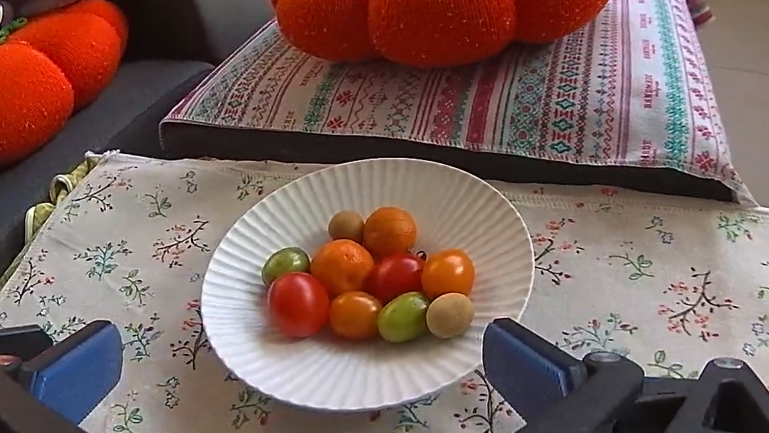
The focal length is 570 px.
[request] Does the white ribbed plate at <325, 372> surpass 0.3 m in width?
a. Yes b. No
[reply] b. No
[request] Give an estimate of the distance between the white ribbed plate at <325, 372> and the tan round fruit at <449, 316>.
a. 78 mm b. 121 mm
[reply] a. 78 mm
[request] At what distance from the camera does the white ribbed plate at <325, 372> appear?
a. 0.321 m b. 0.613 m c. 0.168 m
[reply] a. 0.321 m
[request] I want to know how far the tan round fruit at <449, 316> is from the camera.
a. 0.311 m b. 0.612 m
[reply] a. 0.311 m
